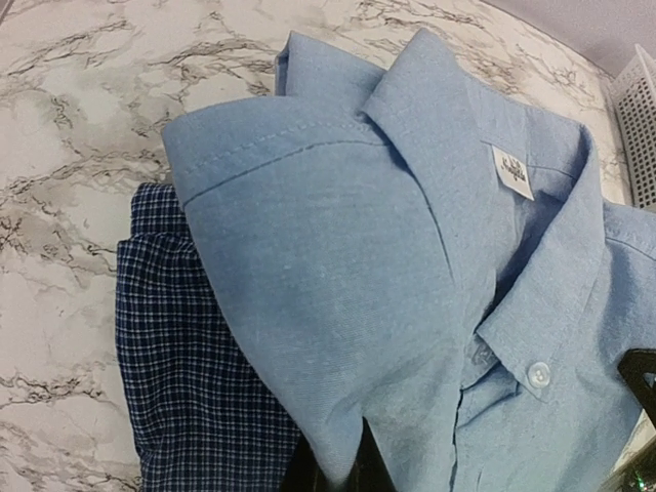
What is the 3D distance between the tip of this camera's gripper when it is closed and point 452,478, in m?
0.074

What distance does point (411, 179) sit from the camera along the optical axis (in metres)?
0.087

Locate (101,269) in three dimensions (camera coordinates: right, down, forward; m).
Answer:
(-0.163, 0.011, 0.205)

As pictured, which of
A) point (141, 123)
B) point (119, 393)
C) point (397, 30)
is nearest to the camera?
point (119, 393)

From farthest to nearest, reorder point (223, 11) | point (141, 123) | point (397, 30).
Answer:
1. point (397, 30)
2. point (223, 11)
3. point (141, 123)

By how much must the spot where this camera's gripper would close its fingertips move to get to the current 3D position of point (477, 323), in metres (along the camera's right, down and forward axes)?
(0.053, -0.026, 0.029)

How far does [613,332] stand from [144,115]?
0.350 metres

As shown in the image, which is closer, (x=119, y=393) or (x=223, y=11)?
(x=119, y=393)

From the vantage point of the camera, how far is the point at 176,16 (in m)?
0.247

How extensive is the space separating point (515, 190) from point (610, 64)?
69.4cm

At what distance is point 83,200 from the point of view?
0.206m

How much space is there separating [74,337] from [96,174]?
4.71 inches

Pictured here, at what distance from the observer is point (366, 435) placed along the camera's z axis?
0.258 ft

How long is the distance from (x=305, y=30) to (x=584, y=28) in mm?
520

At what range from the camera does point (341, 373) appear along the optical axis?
6.9 centimetres

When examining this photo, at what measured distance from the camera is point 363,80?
0.093m

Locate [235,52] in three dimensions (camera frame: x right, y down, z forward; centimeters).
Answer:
(-8.6, -17.4, 25.8)

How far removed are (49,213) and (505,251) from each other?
0.292 meters

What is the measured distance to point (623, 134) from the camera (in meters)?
0.432

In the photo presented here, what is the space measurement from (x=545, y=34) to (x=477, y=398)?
595 mm

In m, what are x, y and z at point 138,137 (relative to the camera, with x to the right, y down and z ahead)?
(-0.149, -0.087, 0.225)

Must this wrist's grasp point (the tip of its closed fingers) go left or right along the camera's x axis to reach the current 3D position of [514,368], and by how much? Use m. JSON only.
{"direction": "right", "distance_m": 0.073}

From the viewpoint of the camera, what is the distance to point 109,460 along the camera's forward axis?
18.2 centimetres

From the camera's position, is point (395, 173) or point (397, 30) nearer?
point (395, 173)

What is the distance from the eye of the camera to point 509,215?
0.431 feet

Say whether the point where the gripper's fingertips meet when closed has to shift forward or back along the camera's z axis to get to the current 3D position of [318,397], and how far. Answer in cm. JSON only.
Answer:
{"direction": "back", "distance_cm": 2.6}

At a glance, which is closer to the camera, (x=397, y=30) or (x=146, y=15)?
(x=146, y=15)
